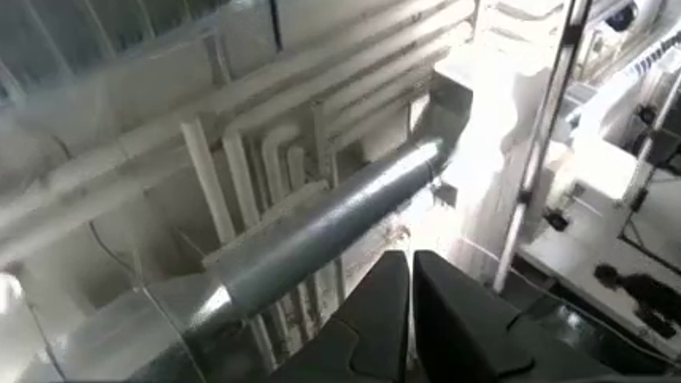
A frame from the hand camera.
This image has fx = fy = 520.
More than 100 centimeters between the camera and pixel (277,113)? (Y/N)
Y.

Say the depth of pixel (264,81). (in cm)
That's 218.7 centimeters.

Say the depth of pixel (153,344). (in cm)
Maybe 213.6 centimeters.

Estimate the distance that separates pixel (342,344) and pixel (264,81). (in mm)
It comes to 2197 millimeters.

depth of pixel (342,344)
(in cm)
Somewhere near 6.6 centimeters.

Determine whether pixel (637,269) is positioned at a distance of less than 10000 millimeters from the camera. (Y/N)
Y.

